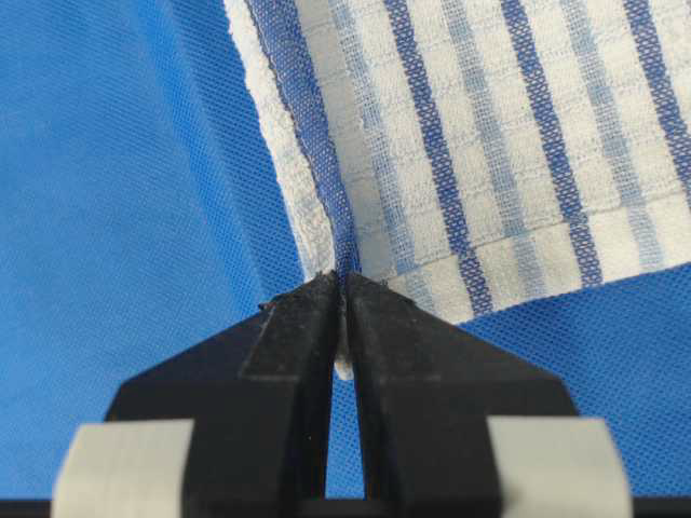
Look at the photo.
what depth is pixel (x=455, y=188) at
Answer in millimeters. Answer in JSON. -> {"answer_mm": 178}
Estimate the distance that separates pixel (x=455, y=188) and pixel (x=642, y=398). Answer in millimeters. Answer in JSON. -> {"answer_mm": 68}
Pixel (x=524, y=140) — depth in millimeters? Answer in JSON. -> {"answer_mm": 177}
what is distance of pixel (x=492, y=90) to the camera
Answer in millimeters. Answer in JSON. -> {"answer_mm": 177}
